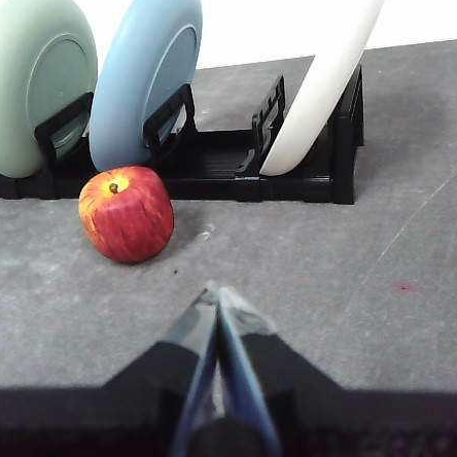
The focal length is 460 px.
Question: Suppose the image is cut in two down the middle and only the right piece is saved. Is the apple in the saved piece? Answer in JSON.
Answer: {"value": "no"}

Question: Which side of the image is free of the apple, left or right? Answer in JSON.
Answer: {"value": "right"}

